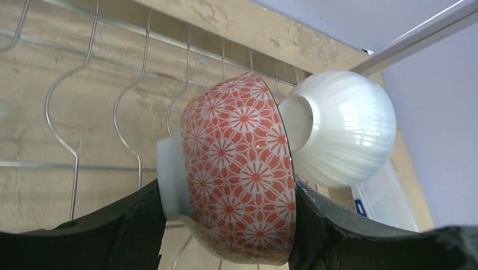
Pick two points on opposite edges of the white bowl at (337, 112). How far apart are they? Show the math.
Actual size ≈ 10.5 cm
Opposite edges: (326, 71), (355, 184)
Size in pixels = √((355 - 326)² + (184 - 71)²) = 117 px
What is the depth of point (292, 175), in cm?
10.0
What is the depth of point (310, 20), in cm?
51.6
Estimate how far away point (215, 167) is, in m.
0.10
